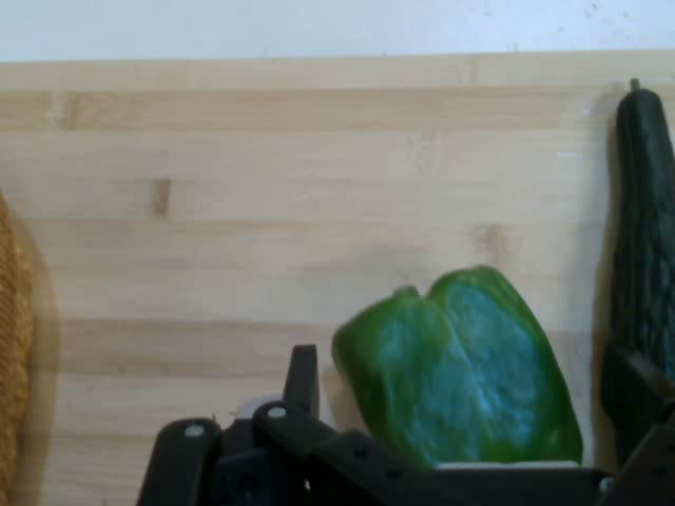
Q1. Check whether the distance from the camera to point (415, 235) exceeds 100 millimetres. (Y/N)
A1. Y

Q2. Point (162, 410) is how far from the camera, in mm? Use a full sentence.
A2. Point (162, 410) lies at roughly 265 millimetres from the camera.

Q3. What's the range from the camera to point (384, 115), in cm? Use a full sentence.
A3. The distance from the camera to point (384, 115) is 31.3 centimetres.

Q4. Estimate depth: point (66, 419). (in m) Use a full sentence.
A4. The estimated depth of point (66, 419) from the camera is 0.269 metres.

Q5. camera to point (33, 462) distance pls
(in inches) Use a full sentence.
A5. The z-distance from the camera to point (33, 462) is 10.3 inches.

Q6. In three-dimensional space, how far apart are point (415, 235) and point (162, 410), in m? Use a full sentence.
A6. The distance separating point (415, 235) and point (162, 410) is roughly 0.131 metres.

